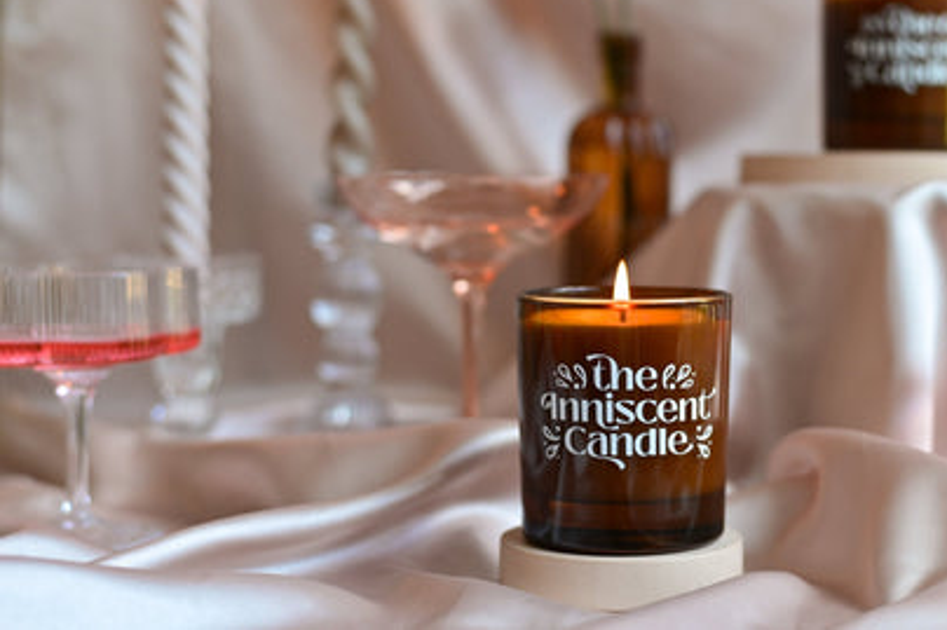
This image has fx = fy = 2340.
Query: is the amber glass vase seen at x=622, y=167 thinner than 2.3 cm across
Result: no
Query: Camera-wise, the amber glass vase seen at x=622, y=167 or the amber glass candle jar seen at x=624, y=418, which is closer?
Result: Should be the amber glass candle jar.
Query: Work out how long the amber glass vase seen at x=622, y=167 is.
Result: Looks like 13.1 cm.
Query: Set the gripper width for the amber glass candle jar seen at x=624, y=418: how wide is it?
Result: I'd put it at 7.6 cm.
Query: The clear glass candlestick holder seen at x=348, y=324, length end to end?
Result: That's around 11.3 cm.
